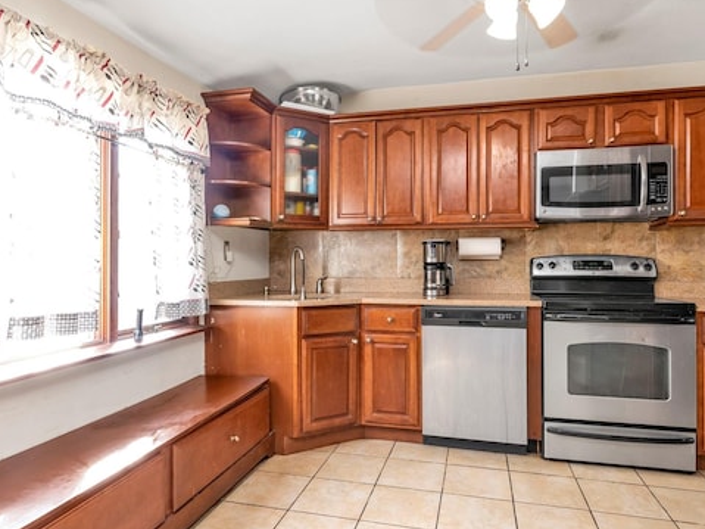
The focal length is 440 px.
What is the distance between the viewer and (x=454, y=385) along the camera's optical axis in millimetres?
2681

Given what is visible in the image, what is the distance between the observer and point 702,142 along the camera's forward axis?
8.17 feet

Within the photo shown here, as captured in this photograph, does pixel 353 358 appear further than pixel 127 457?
Yes

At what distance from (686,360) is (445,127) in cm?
194

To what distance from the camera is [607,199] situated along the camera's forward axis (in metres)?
2.64

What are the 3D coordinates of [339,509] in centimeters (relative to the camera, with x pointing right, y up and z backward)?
(-6, -112, -205)

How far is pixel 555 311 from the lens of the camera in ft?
8.25

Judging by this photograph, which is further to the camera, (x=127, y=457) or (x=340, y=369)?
(x=340, y=369)

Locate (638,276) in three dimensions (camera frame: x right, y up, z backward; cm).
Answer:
(186, -8, -282)

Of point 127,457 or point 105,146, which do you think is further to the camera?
point 105,146

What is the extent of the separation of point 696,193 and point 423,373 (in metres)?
1.92

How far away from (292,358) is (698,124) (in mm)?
2757

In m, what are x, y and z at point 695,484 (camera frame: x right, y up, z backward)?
(1.77, -1.13, -2.24)

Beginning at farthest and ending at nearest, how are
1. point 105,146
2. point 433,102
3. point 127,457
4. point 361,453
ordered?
point 433,102 > point 361,453 > point 105,146 > point 127,457

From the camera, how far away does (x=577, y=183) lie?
267cm

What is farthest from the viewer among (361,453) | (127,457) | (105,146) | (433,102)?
(433,102)

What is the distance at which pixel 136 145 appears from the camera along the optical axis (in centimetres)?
225

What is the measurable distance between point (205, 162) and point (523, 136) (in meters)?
1.99

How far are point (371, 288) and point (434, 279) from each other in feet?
1.78

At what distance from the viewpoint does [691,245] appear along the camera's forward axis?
2.81 meters

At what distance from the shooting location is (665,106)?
255 centimetres

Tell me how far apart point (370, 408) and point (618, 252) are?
195 centimetres

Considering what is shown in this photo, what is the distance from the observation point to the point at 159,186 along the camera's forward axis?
7.85ft
